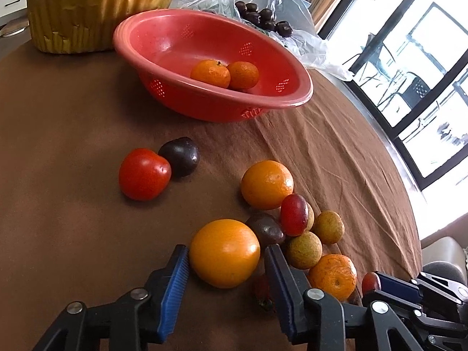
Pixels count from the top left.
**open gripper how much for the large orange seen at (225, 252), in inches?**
1.5

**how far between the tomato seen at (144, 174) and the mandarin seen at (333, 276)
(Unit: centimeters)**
13.6

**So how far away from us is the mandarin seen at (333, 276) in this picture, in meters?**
0.131

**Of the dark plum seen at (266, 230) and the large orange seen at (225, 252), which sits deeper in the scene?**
dark plum

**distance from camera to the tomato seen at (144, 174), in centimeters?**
12.0

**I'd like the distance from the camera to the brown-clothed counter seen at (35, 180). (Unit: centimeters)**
11.2

